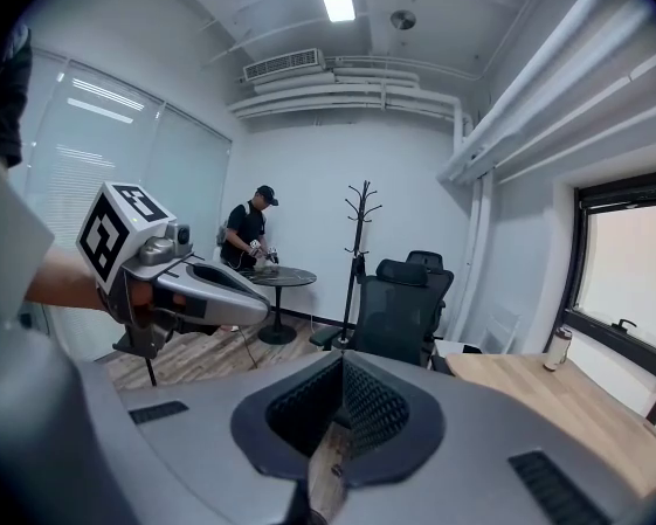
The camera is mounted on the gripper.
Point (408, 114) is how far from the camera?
64.8 in.
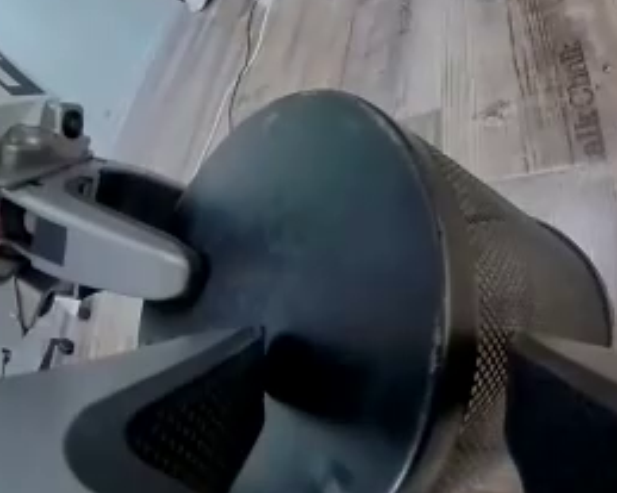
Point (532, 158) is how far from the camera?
12.3 in.
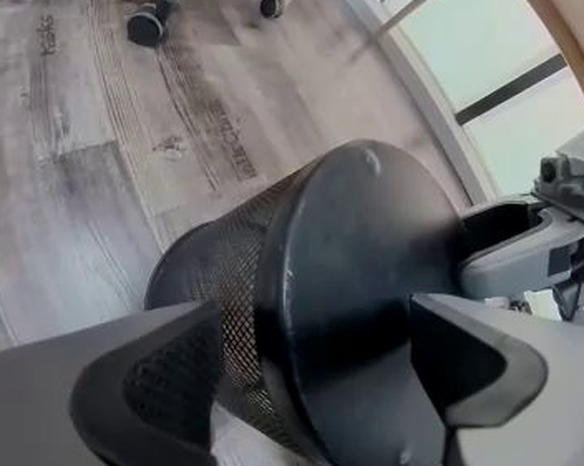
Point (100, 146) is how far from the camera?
10.9 in.
